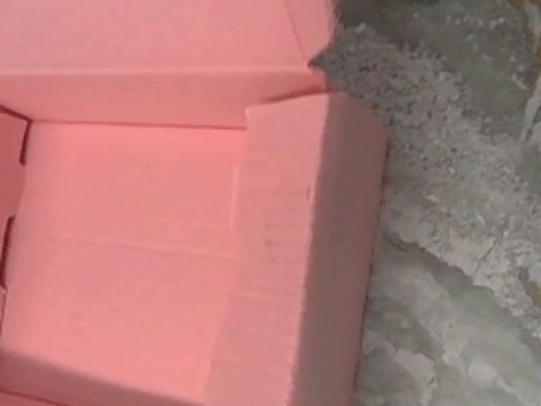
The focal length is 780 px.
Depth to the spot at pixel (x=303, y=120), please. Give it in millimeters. approximately 194 mm
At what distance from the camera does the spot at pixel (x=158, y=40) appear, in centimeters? approximately 21.5 cm
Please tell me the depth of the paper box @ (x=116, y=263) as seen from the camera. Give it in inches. approximately 10.7 in
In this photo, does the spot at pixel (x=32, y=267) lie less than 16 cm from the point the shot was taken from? no
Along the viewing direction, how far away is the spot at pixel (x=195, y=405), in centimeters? approximately 24.5 cm
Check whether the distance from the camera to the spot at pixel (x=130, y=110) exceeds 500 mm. no
